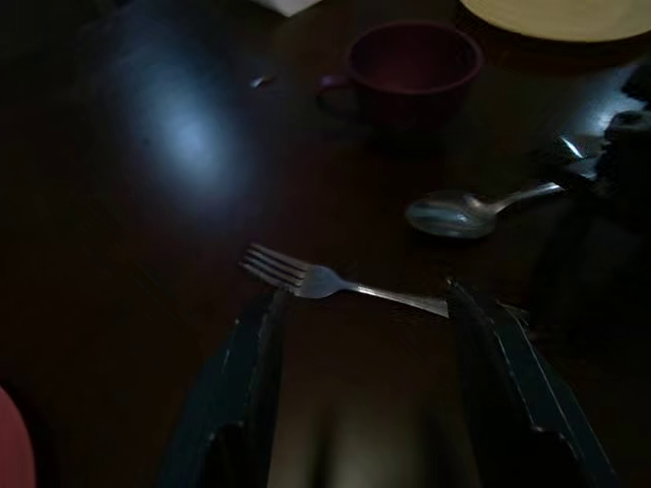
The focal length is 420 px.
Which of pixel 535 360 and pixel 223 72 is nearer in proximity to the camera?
pixel 535 360

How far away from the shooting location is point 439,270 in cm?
24.2

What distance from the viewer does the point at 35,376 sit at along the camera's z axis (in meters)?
0.224

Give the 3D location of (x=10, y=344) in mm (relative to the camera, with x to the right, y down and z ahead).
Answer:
(-187, 58, 239)

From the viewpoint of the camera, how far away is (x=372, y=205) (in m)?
0.279

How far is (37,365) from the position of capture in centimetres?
22.9

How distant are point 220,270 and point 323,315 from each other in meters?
0.073

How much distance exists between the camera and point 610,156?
163 mm

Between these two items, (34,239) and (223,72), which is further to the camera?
(223,72)

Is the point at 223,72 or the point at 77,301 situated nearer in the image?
the point at 77,301

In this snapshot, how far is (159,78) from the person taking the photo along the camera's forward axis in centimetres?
40.6

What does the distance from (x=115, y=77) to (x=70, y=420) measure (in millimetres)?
344

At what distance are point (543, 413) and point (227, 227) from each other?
23.9 cm

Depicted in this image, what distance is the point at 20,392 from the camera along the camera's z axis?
0.218 metres

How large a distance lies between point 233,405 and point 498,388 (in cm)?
4.7

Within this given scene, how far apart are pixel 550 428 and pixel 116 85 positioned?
461 millimetres

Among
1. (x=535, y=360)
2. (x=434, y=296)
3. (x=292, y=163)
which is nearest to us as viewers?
(x=535, y=360)

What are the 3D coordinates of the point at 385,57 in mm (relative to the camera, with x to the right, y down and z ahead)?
(42, -143, 312)

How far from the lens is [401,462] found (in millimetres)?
185

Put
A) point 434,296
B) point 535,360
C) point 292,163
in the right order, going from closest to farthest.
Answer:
point 535,360
point 434,296
point 292,163

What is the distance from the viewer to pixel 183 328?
234 millimetres

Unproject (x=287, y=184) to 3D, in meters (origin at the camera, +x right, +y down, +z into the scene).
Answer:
(-0.031, -0.044, 0.299)

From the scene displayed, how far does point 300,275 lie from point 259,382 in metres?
0.175
